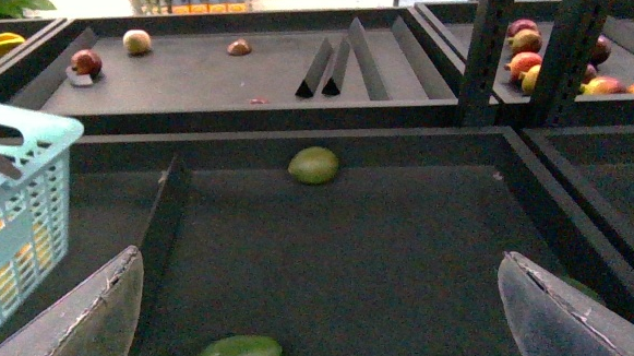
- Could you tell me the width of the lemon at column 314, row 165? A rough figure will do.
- 9 cm
